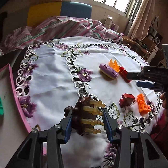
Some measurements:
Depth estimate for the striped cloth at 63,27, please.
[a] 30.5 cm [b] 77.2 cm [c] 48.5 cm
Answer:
[c] 48.5 cm
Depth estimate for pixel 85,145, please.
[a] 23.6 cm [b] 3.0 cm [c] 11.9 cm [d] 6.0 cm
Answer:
[c] 11.9 cm
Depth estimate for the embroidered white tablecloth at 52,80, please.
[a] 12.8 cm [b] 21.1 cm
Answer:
[b] 21.1 cm
